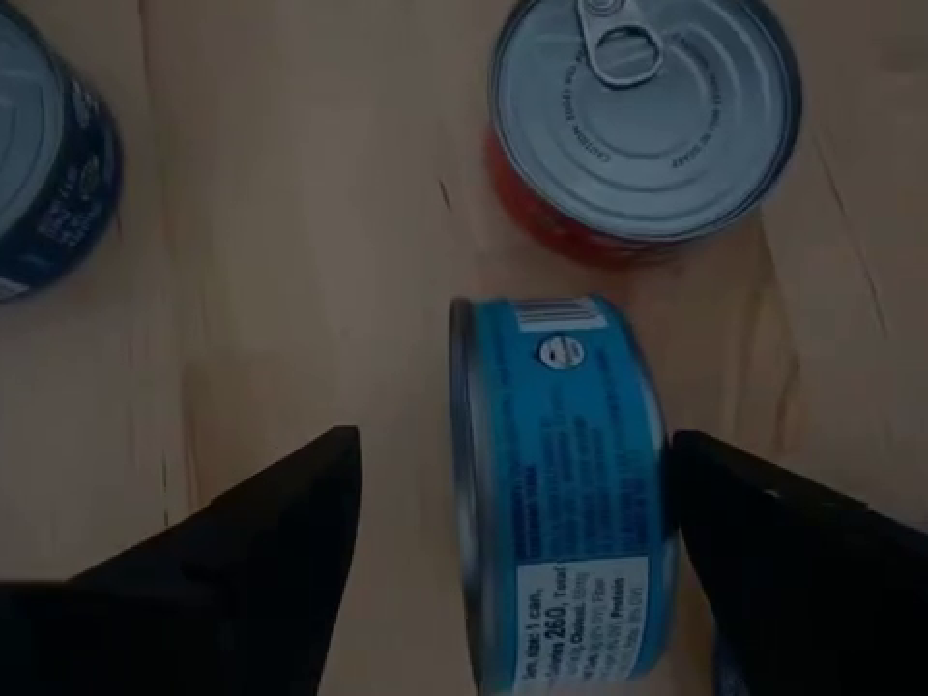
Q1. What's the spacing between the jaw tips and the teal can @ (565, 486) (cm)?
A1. 0.8 centimetres

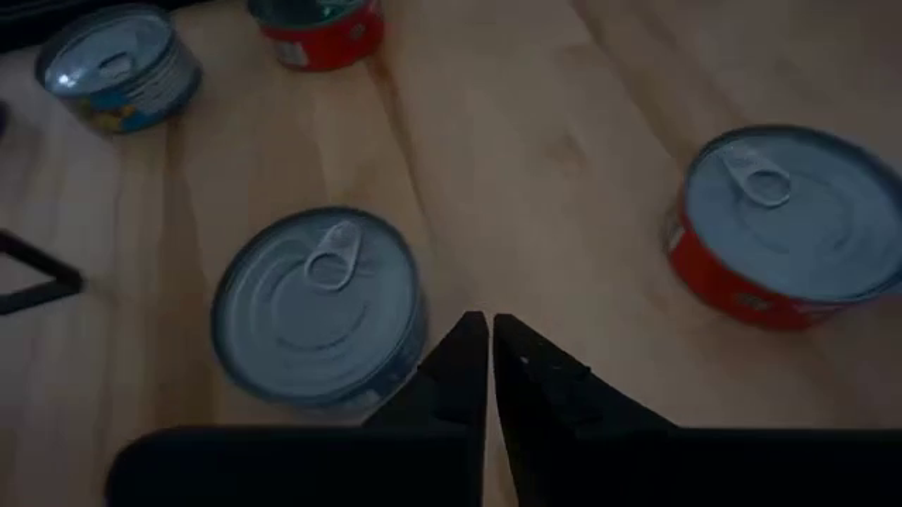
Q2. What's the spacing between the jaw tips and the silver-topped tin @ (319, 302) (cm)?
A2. 9.4 centimetres

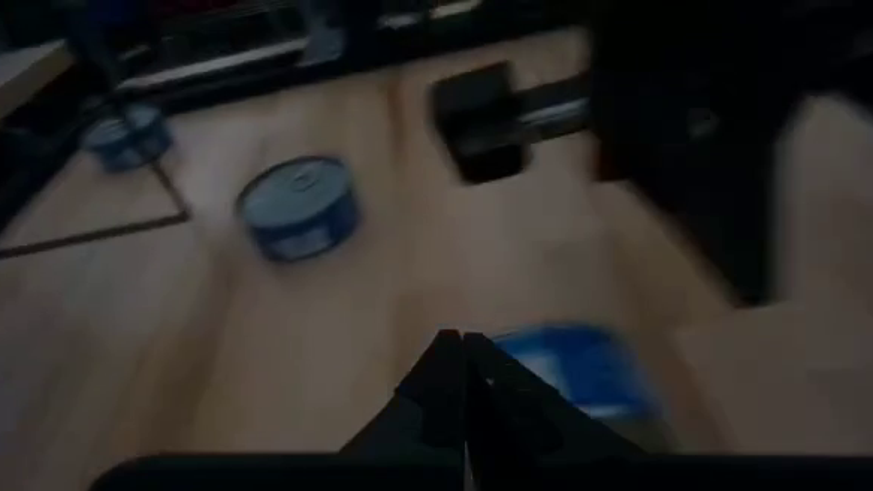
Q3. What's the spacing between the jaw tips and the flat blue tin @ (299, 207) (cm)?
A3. 24.5 centimetres

